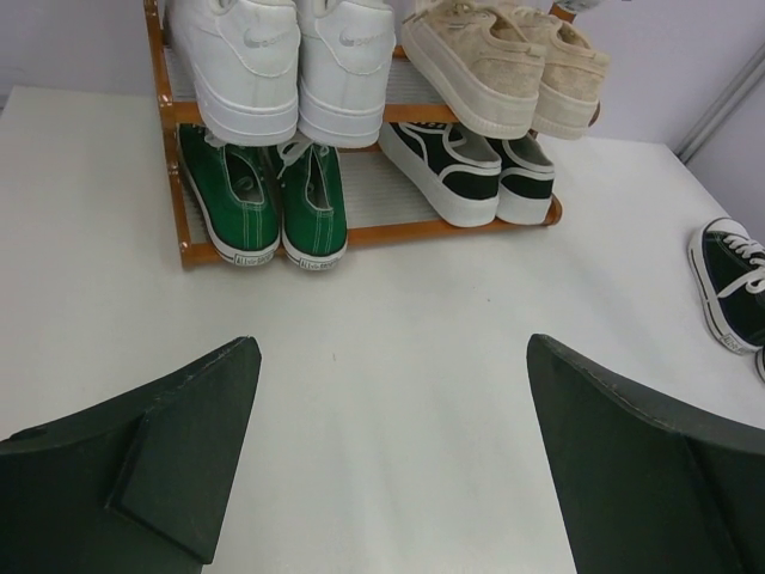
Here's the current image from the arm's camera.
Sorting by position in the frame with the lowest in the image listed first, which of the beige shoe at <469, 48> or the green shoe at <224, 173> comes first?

The green shoe

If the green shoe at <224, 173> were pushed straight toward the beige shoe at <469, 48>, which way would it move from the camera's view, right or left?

Right

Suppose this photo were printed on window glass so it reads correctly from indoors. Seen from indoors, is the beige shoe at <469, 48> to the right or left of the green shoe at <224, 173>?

Right

